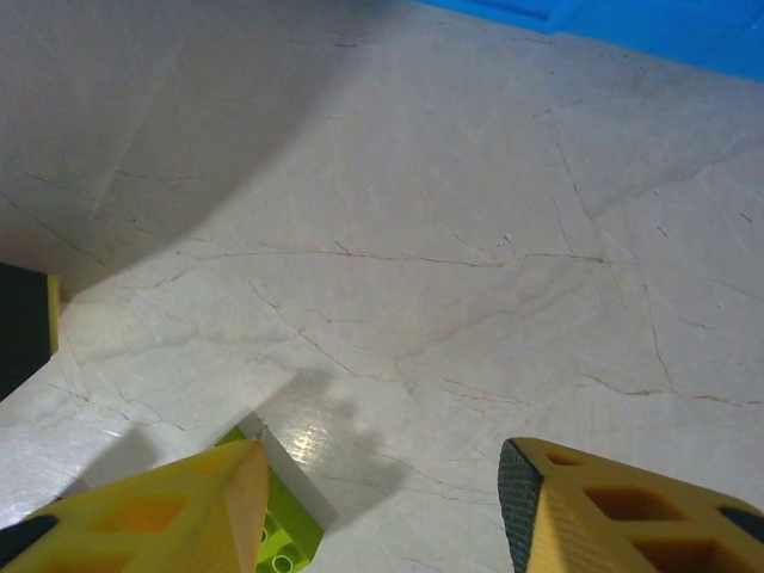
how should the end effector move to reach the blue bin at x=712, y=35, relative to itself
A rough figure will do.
Right by 84 millimeters; up by 78 millimeters; forward by 67 millimeters.
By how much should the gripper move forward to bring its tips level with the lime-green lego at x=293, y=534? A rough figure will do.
61 millimeters.
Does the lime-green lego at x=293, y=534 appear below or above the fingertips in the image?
Below.
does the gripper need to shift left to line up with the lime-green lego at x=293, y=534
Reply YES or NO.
YES.
